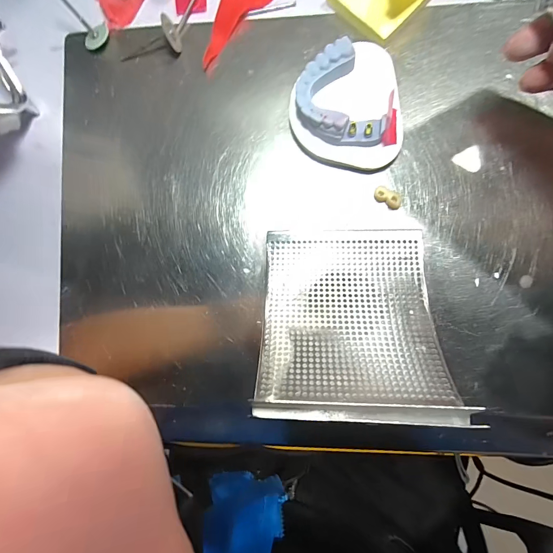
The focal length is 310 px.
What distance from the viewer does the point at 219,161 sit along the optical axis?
21.4cm

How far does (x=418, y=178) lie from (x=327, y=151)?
0.202ft

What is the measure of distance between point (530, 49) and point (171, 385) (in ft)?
0.88

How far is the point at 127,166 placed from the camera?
0.22 metres

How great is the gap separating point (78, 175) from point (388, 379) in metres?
0.24

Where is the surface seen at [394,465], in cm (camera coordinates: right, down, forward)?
(14.3, 23.0, 37.8)

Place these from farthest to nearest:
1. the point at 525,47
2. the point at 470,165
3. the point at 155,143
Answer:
the point at 155,143 → the point at 470,165 → the point at 525,47

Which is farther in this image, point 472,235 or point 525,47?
point 472,235

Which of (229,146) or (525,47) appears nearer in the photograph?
(525,47)

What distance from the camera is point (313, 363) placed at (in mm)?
169

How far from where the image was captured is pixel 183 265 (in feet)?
0.71

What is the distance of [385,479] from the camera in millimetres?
374

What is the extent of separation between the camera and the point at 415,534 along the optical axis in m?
0.36

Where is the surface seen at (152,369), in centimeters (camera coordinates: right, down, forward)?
(-8.6, 6.5, 21.6)

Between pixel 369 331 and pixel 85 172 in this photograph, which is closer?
pixel 369 331

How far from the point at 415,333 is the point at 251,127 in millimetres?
170

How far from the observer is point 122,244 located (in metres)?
0.22

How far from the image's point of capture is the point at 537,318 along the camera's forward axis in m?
0.20

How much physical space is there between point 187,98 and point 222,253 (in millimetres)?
112

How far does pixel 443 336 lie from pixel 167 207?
8.01 inches

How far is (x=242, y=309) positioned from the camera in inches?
8.30

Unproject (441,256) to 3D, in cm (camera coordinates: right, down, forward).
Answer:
(10.7, -1.3, 20.1)

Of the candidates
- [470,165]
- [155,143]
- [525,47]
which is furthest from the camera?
[155,143]
